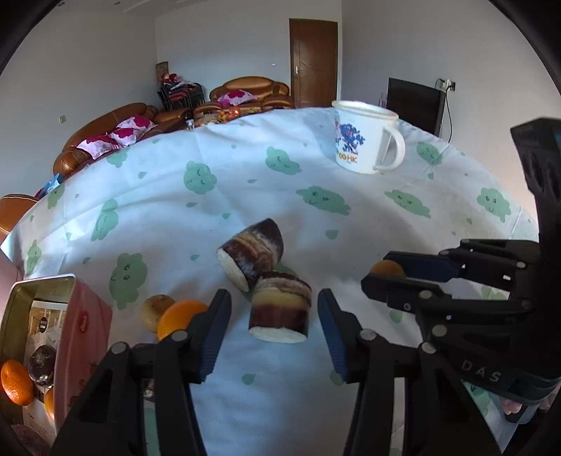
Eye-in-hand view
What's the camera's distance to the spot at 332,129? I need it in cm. 33.9 cm
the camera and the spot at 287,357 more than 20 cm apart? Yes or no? No
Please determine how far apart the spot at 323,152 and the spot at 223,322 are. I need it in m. 0.312 m
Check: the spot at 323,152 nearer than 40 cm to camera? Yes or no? Yes
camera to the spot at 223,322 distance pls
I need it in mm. 101 mm
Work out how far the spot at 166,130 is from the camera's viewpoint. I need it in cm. 222.5 cm
